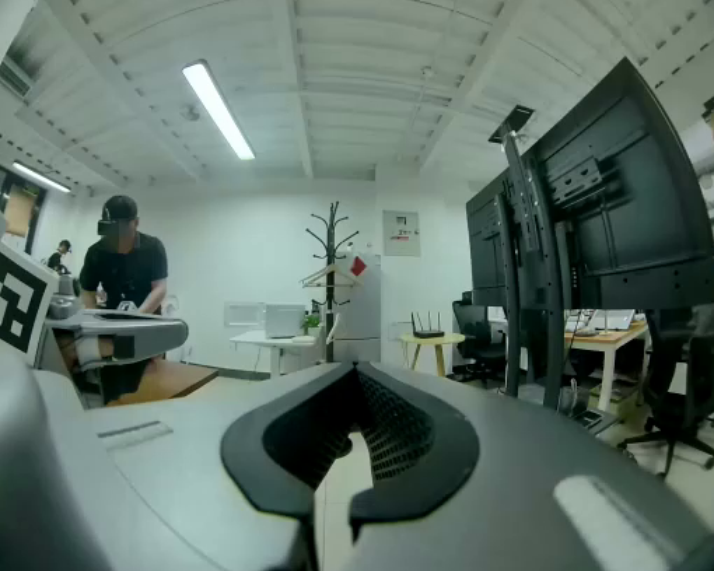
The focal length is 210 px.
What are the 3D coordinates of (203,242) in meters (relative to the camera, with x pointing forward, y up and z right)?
(2.437, 0.539, -2.084)

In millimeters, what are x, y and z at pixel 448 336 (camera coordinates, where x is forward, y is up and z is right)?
(1827, -475, 830)

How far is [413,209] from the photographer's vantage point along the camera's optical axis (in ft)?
8.28

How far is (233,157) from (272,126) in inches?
34.57

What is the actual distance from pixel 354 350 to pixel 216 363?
6.095 feet

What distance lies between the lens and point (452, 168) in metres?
2.63

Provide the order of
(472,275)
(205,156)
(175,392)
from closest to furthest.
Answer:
(175,392), (472,275), (205,156)

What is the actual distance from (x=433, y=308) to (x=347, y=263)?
1.21 meters

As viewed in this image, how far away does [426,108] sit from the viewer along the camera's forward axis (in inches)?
63.69

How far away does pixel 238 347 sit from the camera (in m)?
2.40

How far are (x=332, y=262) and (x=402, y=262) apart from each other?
1.29 metres

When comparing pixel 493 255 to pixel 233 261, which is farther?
pixel 233 261

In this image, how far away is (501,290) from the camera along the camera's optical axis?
0.93 m

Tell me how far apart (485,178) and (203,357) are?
192.05 inches

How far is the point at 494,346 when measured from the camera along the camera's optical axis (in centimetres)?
221.9

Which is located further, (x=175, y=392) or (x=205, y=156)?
(x=205, y=156)

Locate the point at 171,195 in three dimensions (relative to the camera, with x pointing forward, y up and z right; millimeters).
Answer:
(2425, 1325, -2883)

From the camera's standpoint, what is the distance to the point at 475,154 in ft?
7.45

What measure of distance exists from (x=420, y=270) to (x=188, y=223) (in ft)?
10.67

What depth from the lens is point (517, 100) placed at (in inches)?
50.81

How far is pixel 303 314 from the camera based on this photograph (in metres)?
1.55

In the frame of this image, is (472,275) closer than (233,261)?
Yes

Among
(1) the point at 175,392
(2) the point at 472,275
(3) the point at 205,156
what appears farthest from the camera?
(3) the point at 205,156
